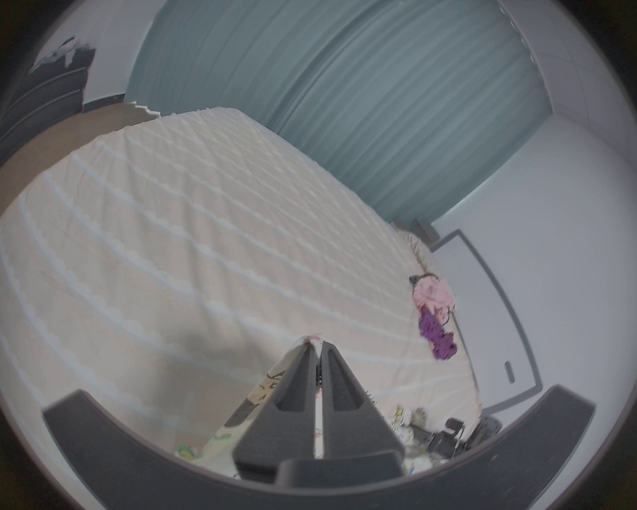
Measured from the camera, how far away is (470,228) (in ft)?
4.156

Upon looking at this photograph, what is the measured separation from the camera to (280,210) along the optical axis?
1.472 ft

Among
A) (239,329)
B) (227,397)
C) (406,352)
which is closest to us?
(227,397)

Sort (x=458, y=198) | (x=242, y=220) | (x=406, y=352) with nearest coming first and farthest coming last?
(x=242, y=220) < (x=406, y=352) < (x=458, y=198)

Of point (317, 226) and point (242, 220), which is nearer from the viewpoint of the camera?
point (242, 220)

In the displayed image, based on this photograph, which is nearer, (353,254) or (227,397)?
(227,397)

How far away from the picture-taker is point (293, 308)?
29.8cm

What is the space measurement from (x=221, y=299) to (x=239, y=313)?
3.3cm

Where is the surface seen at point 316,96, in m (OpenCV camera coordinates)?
(-0.008, -1.098, 0.925)

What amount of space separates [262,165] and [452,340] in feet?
3.650

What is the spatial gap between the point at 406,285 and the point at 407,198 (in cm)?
107.5

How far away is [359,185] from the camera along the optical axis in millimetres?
1407

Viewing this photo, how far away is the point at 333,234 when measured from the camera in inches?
22.23

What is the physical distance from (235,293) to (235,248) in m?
0.085

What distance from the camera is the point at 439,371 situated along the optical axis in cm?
51.7

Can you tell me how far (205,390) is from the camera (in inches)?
5.60

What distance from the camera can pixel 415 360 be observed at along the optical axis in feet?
1.479

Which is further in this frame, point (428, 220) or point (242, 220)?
point (428, 220)

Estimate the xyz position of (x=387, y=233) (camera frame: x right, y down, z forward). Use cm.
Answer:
(45.7, -14.3, 107.7)

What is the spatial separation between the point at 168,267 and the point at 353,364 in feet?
1.181

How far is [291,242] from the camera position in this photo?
1.313 ft

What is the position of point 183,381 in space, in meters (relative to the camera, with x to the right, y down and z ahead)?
(-0.149, 0.140, 0.133)

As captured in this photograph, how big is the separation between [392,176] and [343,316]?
1395 mm
